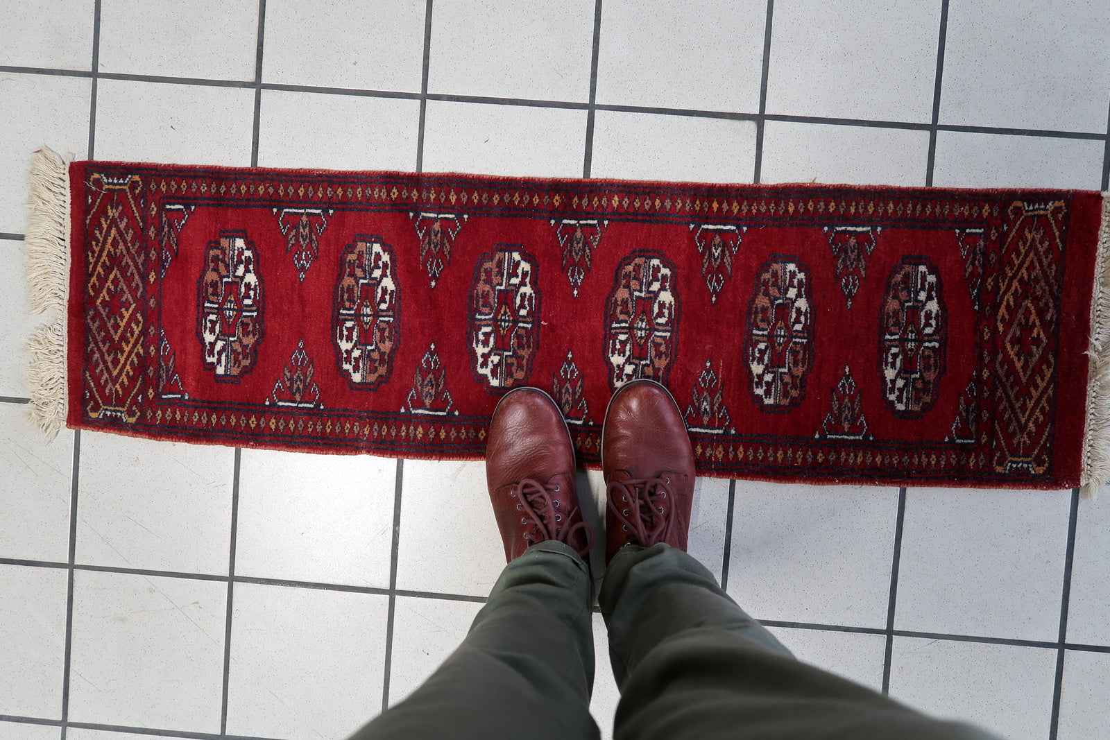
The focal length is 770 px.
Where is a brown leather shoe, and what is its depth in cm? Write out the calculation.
Position in the image: (646, 468)
Opposite edges: (644, 379), (649, 546)
Size in pixels = sqrt((649 - 644)**2 + (546 - 379)**2) = 167 px
True size ~ 19.0 cm
Distance = focal length * true size / size in pixels = 770 * 19.0 / 167 = 87.6 cm
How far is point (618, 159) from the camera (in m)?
0.89
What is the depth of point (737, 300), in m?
0.89
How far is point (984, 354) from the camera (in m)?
0.88
